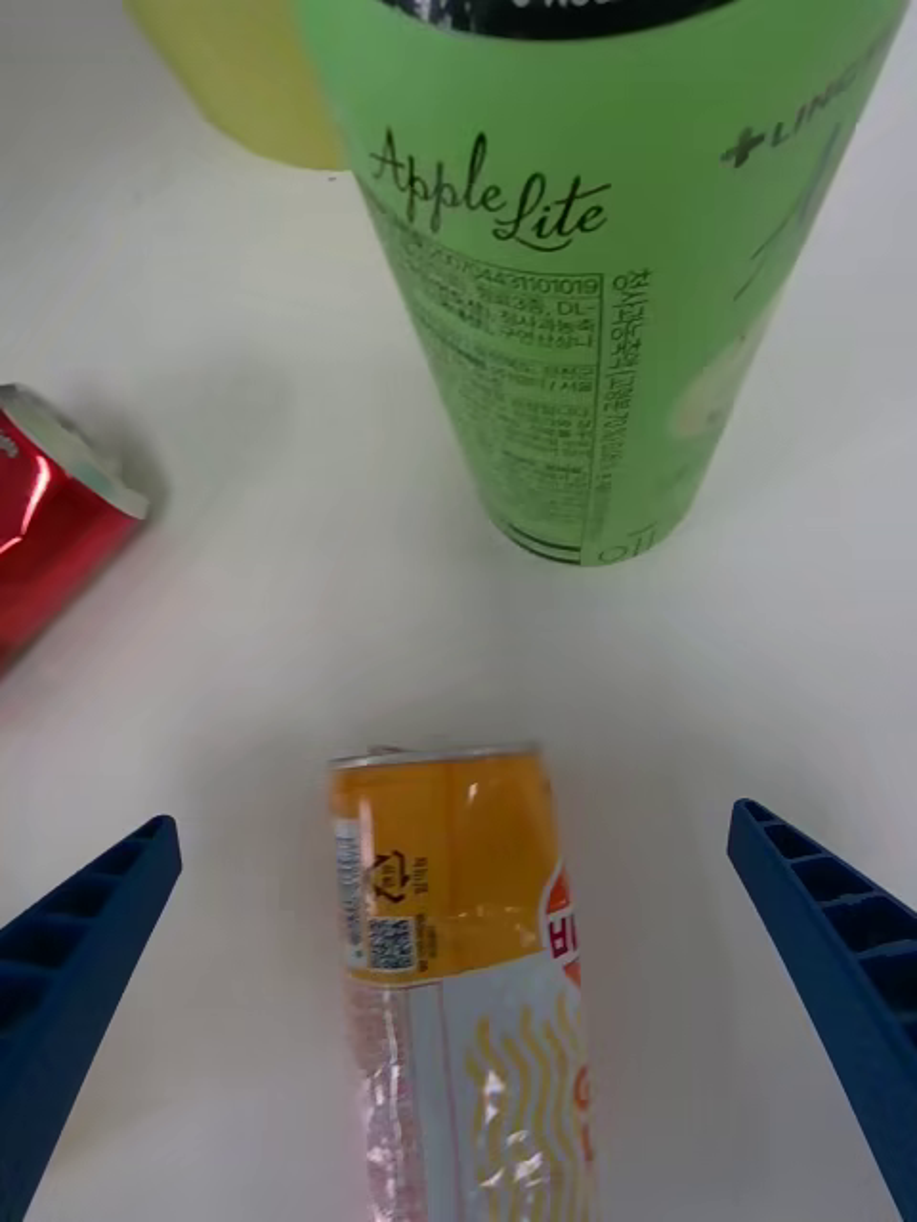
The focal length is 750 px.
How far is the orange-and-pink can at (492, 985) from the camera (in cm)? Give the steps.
Actual span: about 5.1 cm
Edge pixels: (348, 999), (580, 977)
Apparent span = sqrt((580 - 348)^2 + (999 - 977)^2) = 233 px
Depth = focal length * actual span / apparent span = 750 * 5.1 / 233 = 16.4 cm
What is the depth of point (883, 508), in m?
0.204
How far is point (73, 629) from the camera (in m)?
0.236
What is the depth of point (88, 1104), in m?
0.207
